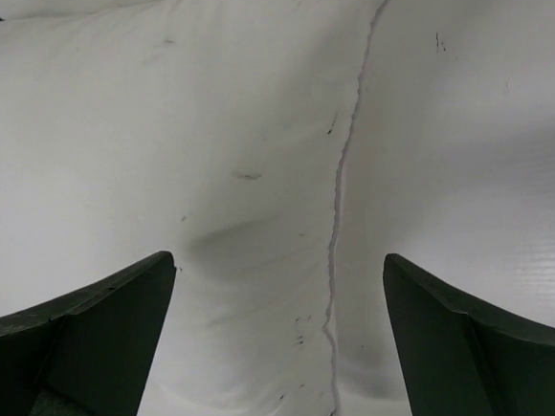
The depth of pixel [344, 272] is 32.2 centimetres.
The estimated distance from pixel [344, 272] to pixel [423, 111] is 14.5 centimetres.
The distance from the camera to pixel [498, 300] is 27.2 centimetres.
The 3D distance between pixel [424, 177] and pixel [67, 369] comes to 25.6 centimetres.
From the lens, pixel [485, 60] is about 24.4 centimetres away.
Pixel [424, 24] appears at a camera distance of 25.4 centimetres.
